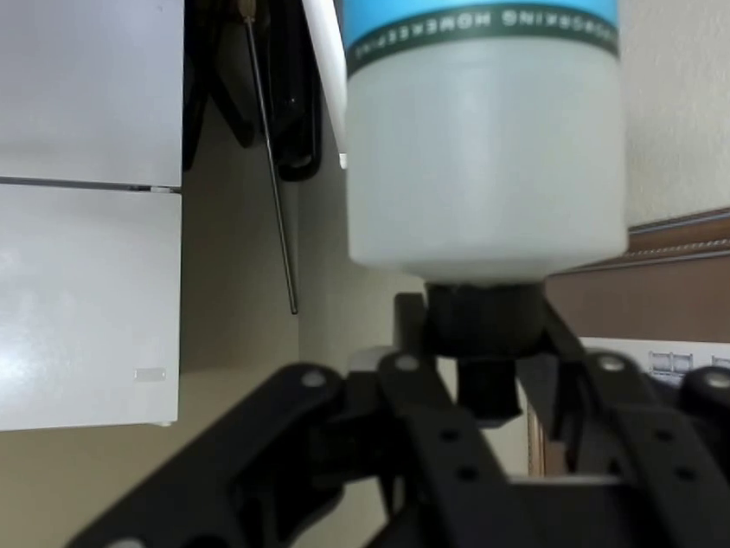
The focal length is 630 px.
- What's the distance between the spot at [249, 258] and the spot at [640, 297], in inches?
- 58.2 inches
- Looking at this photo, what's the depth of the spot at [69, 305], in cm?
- 111.8 centimeters
